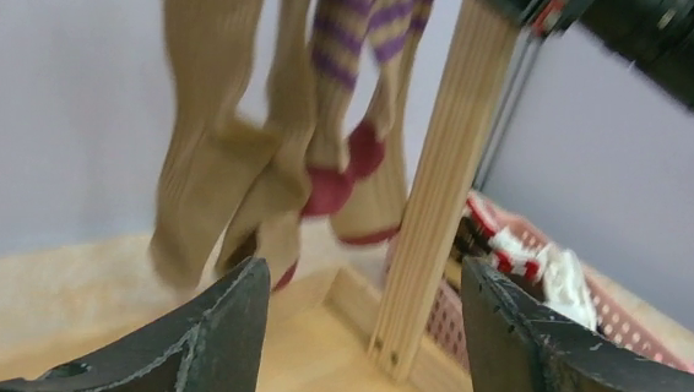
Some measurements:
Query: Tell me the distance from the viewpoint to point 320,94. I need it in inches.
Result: 13.0 in
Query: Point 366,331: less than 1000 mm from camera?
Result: yes
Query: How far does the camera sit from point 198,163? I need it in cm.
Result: 35.9 cm
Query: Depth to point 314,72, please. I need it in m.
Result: 0.326 m
